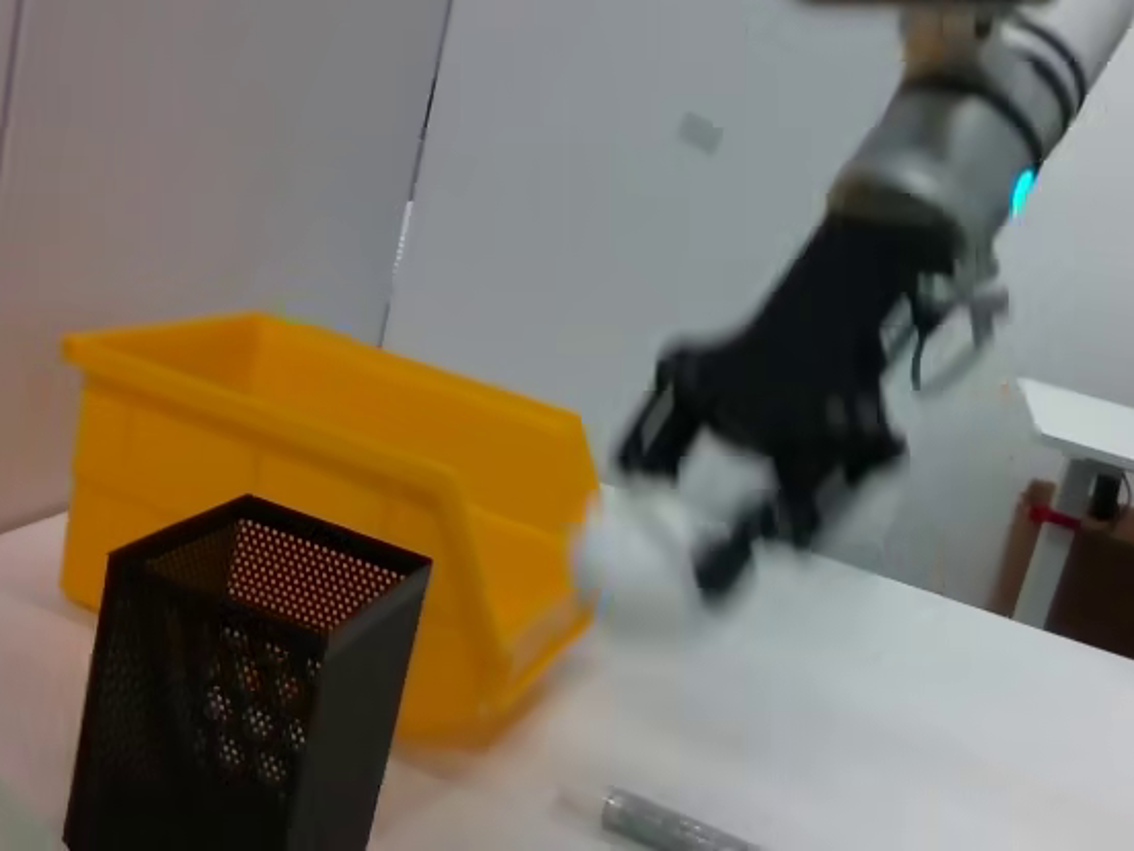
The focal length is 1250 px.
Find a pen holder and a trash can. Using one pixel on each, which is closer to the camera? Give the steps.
Pen holder: at (235, 689), depth ≈ 35.9 cm
Trash can: at (309, 422), depth ≈ 48.8 cm
Compare the depths: 35.9 < 48.8
Closer: pen holder
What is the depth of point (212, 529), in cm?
41.4
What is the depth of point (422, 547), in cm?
47.8
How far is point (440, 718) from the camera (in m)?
0.494
